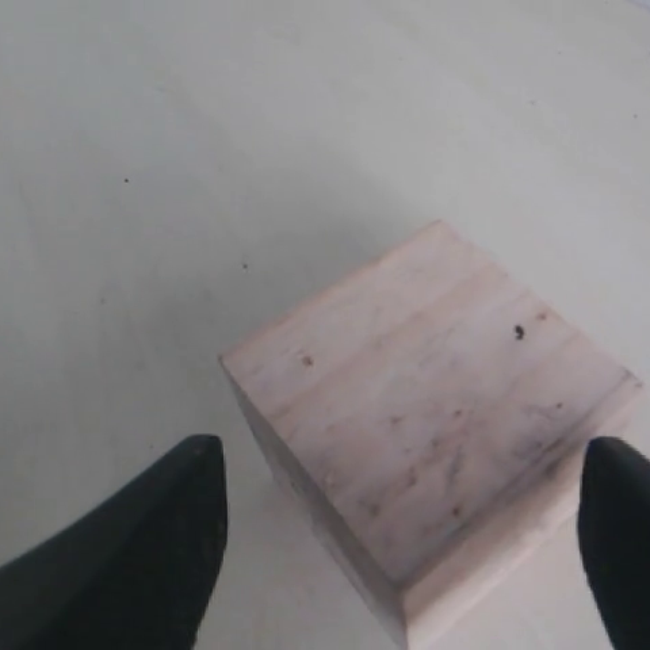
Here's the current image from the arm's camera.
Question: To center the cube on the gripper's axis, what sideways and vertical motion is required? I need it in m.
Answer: 0.005 meters to the right and 0.009 meters up

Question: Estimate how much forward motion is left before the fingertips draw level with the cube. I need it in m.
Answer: ~0.009 meters

